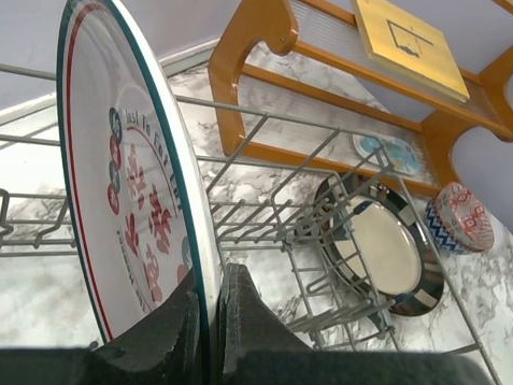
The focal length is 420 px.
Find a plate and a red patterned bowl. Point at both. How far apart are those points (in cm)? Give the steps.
Plate: at (398, 254), depth ≈ 60.2 cm
Red patterned bowl: at (453, 215), depth ≈ 62.9 cm
Gap in the image plane ≈ 10.9 cm
Depth gap = 62.9 - 60.2 = 2.7 cm
Total distance = √(gap in the image plane² + depth gap²) = √(10.9² + 2.7²) = 11.2 cm
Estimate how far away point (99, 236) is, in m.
0.226
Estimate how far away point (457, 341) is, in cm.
60.1
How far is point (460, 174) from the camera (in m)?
0.919
